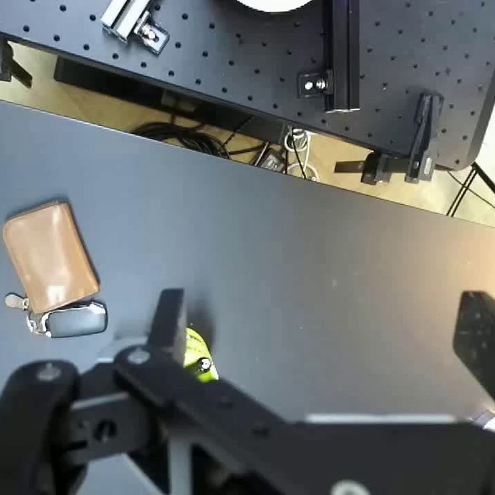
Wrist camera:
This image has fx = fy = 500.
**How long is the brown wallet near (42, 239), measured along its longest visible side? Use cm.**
11.4

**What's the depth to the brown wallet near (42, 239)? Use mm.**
564

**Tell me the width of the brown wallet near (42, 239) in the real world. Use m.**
0.077

